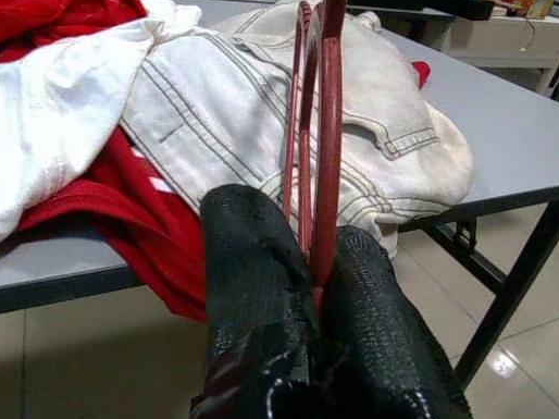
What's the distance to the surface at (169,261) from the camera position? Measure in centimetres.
Roughly 20.8 centimetres.
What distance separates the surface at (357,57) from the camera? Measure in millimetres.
Depth: 314 millimetres.
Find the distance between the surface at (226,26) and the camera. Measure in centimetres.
Estimated at 40.7 centimetres.
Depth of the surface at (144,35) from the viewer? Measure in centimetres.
It's about 26.8 centimetres away.
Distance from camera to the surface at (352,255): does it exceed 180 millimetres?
no
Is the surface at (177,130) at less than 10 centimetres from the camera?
no
